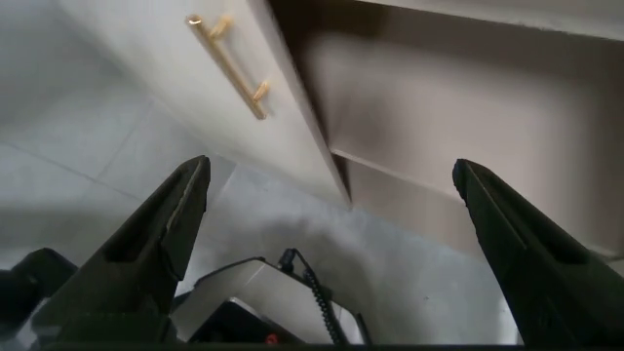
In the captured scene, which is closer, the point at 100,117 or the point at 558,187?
the point at 558,187

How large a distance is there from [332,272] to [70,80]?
0.69m

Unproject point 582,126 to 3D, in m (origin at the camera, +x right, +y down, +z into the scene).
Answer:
(0.376, -0.068, 0.437)

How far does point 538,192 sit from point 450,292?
0.41 m

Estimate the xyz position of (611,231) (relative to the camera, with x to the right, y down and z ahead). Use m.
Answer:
(0.363, 0.068, 0.381)

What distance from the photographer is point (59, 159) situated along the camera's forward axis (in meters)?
0.56

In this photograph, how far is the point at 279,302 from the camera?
63.0cm

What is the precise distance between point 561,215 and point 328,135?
33.8 cm

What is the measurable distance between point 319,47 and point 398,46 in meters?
0.14

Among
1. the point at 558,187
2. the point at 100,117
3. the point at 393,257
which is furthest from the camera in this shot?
the point at 393,257

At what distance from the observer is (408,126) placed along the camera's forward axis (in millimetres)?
504

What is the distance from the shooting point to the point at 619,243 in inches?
14.77

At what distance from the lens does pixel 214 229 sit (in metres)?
0.97

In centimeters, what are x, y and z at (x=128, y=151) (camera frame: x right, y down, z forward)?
(-37.9, -5.0, 66.1)

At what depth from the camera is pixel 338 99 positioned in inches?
21.62

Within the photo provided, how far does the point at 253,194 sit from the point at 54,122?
0.53m

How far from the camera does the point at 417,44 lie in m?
0.55

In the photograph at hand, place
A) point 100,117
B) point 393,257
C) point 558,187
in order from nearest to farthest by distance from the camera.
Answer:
point 558,187, point 100,117, point 393,257

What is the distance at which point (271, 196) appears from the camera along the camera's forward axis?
94.8cm

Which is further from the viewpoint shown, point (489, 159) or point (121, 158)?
point (121, 158)

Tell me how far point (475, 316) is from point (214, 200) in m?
0.76

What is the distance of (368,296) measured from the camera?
31.09 inches
